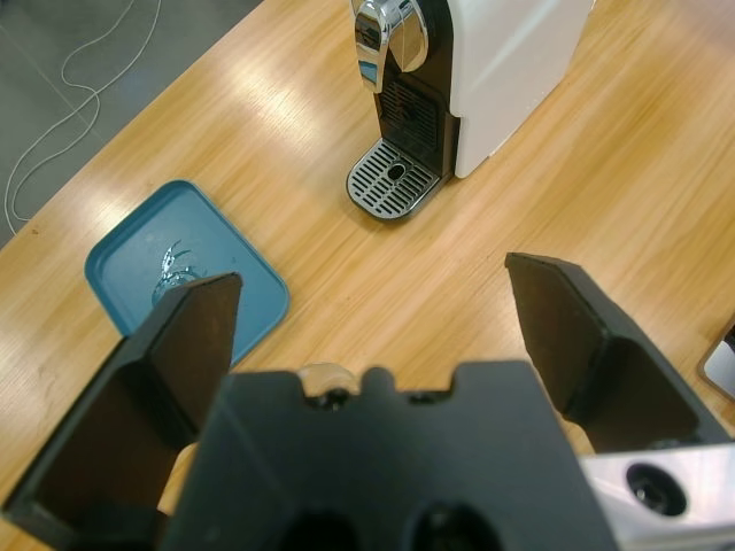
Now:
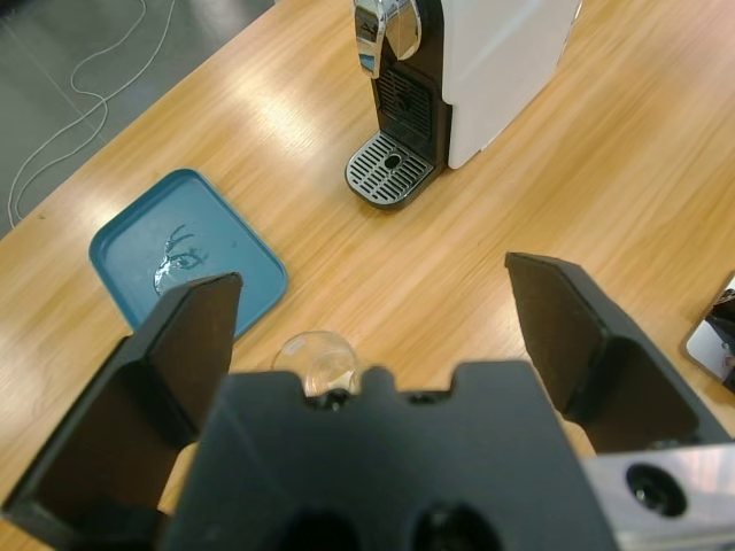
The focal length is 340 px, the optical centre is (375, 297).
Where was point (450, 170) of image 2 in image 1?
[457, 179]
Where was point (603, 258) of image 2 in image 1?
[619, 273]
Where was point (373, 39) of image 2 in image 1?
[375, 48]
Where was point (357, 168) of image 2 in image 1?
[359, 179]
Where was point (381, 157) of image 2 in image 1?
[384, 168]
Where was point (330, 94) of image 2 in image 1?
[328, 96]
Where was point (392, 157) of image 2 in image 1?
[395, 167]
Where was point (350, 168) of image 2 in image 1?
[352, 179]
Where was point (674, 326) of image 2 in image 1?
[692, 345]
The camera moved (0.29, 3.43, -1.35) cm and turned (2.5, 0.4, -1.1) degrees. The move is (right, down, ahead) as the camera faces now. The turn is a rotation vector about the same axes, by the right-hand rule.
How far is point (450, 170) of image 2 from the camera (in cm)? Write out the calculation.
Match in image 1: (457, 179)
Lens distortion: small
With the camera's turn undone = (457, 179) rotated by (-2.5, -0.4, 1.1) degrees = (455, 197)
Parallax in y = 197 - 170 = 27 px
Pixels from centre = 197 - 297 = -100 px
Depth = (focal length × move down - pixels from centre × move ahead) / parallax = (340 × 3.43 - (-100) × (-1.35)) / 27 = (1166.2 - 135) / 27 = 1031.2 / 27 = 38.2 cm
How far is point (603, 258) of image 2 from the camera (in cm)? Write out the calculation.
Match in image 1: (619, 273)
Lens distortion: small
With the camera's turn undone = (619, 273) rotated by (-2.5, -0.4, 1.1) degrees = (615, 293)
Parallax in y = 293 - 258 = 35 px
Pixels from centre = 293 - 297 = -4 px
Depth = (focal length × move down - pixels from centre × move ahead) / parallax = (340 × 3.43 - (-4) × (-1.35)) / 35 = (1166.2 - 5.4) / 35 = 1160.8 / 35 = 33.2 cm
